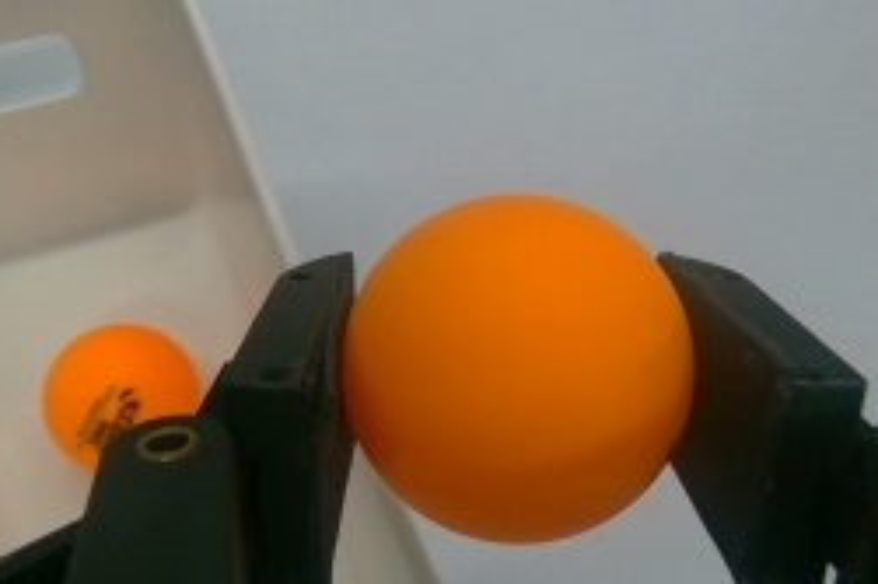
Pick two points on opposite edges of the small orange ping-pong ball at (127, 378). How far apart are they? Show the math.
Real span ≈ 3.8 cm
Edges: (46, 424), (180, 349)
Apparent span = √((180 - 46)² + (424 - 349)²) = 154 px
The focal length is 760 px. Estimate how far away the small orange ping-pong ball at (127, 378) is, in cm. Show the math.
Distance = focal length · real span / apparent span = 760 · 3.8 / 154 = 18.8 cm
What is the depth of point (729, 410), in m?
0.082
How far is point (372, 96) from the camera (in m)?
0.294
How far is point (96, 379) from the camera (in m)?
0.190
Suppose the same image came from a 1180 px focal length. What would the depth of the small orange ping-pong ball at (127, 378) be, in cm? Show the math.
Distance = focal length · real span / apparent span = 1180 · 3.8 / 154 = 29.1 cm
